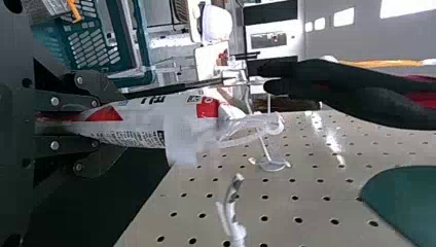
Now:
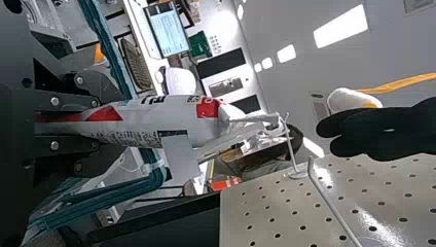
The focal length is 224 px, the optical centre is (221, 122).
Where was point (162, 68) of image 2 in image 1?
[202, 3]
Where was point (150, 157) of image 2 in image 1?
[145, 62]
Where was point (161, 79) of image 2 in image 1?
[198, 15]
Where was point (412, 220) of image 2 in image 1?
[315, 155]
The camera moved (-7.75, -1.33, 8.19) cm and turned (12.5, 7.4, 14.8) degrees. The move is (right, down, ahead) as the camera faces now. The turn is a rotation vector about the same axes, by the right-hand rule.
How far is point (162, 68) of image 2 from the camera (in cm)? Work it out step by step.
Same point in image 1: (202, 3)
Lens distortion: small
Corrected for the turn = (202, 3) rotated by (-12.5, -7.4, -14.8) degrees = (153, 69)
Parallax in x = 153 − 162 = -9 px, too small to triangulate
Estimated depth ≈ 139.1 cm
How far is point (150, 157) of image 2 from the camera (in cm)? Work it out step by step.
Same point in image 1: (145, 62)
Lens distortion: small
Corrected for the turn = (145, 62) rotated by (-12.5, -7.4, -14.8) degrees = (106, 135)
Parallax in x = 106 − 150 = -44 px
Pixels from centre = 106 − 221 = -115 px
Depth = (focal length × move right − pixels from centre × move ahead) ÷ parallax = (224 × (-7.75) − (-115) × 8.19) ÷ (-44) = (-1736 − (-941.85)) ÷ (-44) = -794.15 ÷ (-44) = 18.0 cm
